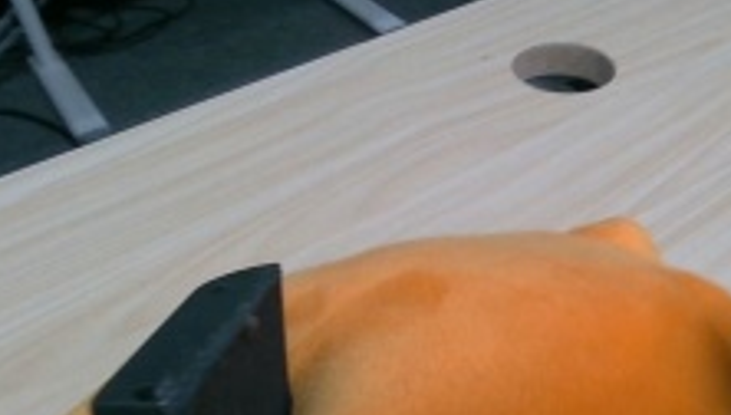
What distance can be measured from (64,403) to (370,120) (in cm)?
16.9

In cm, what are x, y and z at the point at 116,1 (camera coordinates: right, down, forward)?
(-67.5, -56.3, 211.9)

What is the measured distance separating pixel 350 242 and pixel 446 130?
79 mm

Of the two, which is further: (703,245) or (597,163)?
(597,163)

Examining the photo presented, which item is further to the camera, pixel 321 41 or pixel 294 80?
pixel 321 41

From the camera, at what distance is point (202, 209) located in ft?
0.939

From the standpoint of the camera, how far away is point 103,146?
328 mm

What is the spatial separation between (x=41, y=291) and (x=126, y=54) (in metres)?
1.732

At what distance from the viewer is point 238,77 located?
68.48 inches

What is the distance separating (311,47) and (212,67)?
0.788ft

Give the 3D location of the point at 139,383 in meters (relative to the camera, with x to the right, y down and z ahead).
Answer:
(-0.021, 0.016, 0.068)

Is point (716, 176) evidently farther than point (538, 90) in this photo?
No

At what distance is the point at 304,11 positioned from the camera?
197.7 centimetres

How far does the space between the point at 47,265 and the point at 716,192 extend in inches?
9.83

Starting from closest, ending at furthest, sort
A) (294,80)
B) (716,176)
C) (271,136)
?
(716,176), (271,136), (294,80)

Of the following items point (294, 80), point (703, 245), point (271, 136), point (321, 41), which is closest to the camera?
point (703, 245)

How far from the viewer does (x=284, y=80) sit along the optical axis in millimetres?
358

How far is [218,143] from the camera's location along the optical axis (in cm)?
32.1

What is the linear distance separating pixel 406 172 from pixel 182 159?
95 mm

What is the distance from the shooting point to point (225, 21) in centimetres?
197.9

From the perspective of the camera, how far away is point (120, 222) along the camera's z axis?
28.5 centimetres

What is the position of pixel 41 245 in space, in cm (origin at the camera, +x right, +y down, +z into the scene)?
(-11.8, 1.5, 27.9)

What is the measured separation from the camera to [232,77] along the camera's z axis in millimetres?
1742
